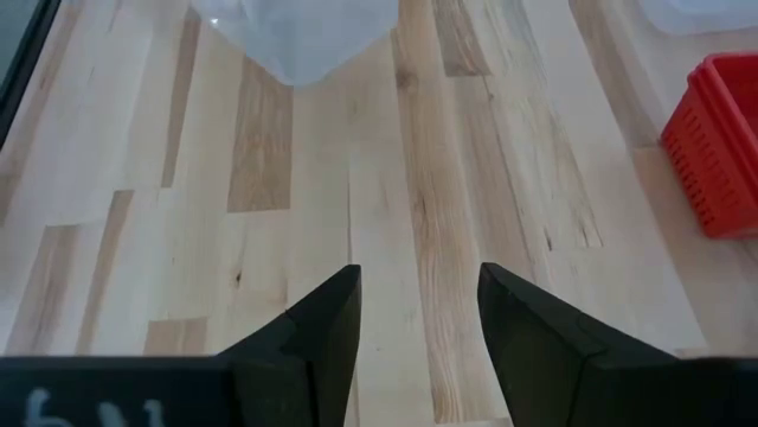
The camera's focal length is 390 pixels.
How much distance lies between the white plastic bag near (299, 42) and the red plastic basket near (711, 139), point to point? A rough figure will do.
330 mm
